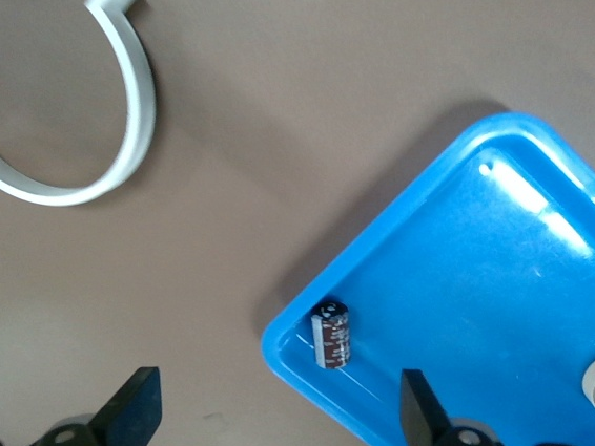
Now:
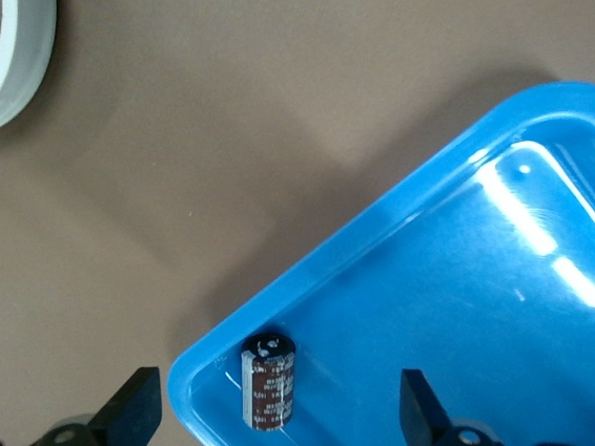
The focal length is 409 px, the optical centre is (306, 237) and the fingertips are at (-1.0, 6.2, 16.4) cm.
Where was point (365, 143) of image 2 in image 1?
[378, 161]
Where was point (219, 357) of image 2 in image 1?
[296, 322]
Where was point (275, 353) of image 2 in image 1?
[335, 313]
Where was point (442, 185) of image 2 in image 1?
[435, 186]
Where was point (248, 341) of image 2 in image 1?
[314, 309]
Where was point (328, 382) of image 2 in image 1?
[373, 331]
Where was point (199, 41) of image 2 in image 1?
[254, 109]
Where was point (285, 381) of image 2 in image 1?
[344, 332]
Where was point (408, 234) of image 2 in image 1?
[416, 219]
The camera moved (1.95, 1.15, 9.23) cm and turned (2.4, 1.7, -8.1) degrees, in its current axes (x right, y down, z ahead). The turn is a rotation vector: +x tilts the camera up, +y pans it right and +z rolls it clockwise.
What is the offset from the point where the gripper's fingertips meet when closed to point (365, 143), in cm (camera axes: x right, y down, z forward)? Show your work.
Same point in image 1: (378, 161)
Lens distortion: small
Corrected for the turn = (378, 161) rotated by (-2.4, -1.7, 8.1) degrees = (374, 189)
Disparity in y = 189 - 143 = 46 px
Pixels from centre = 189 - 237 = -48 px
Depth = (focal length · move down - pixels from centre · move ahead) / disparity = (409 · 1.15 - (-48) · 9.23) / 46 = (470.35 - (-443.04)) / 46 = 913.39 / 46 = 19.9 cm
Right of the camera = (x - centre x) · depth / focal length = (365 - 306) · 19.9 / 409 = 2.9 cm
Down from the camera = (y - centre y) · depth / focal length = (143 - 237) · 19.9 / 409 = -4.6 cm
Offset = (right, down, depth) - fingertips = (2.9, -4.6, 19.9) - (-1.0, 6.2, 16.4) = (3.9, -10.8, 3.5) cm
Between the fingers? no
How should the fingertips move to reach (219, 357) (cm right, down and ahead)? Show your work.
Same point in image 1: (296, 322)
Lens distortion: small
Corrected for the turn = (296, 322) rotated by (-2.4, -1.7, 8.1) degrees = (270, 337)
Disparity in x = 270 - 219 = 51 px
Pixels from centre = 270 - 306 = -36 px
Depth = (focal length · move right - pixels from centre · move ahead) / disparity = (409 · 1.95 - (-36) · 9.23) / 51 = (797.55 - (-332.28)) / 51 = 1129.83 / 51 = 22.2 cm
Right of the camera = (x - centre x) · depth / focal length = (219 - 306) · 22.2 / 409 = -4.7 cm
Down from the camera = (y - centre y) · depth / focal length = (357 - 237) · 22.2 / 409 = 6.5 cm
Offset = (right, down, depth) - fingertips = (-4.7, 6.5, 22.2) - (-1.0, 6.2, 16.4) = (-3.7, 0.3, 5.8) cm
Between the fingers? no
